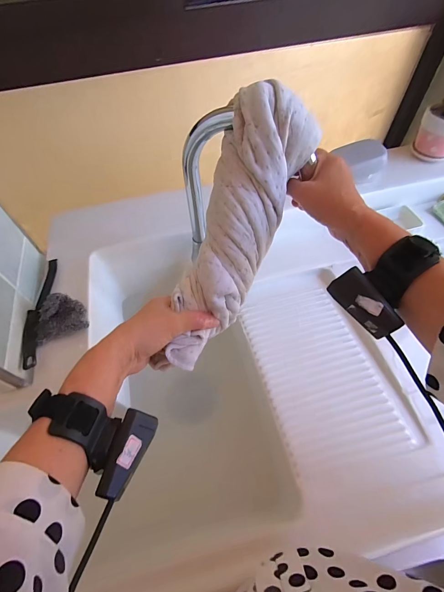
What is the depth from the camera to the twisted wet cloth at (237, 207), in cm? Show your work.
Opposite edges: (278, 81), (190, 370)
Physical size across the line of sight ≈ 33.5 cm
Apparent size = sqrt((278 - 190)^2 + (370 - 81)^2) = 302 px
Focal length ≈ 300 px
Depth = focal length * physical size / apparent size = 300 * 33.5 / 302 = 33.3 cm
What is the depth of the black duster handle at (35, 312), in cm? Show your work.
Opposite edges: (49, 261), (24, 370)
Physical size across the line of sight ≈ 19.3 cm
Apparent size = sqrt((49 - 24)^2 + (370 - 261)^2) = 112 px
Depth = focal length * physical size / apparent size = 300 * 19.3 / 112 = 51.7 cm
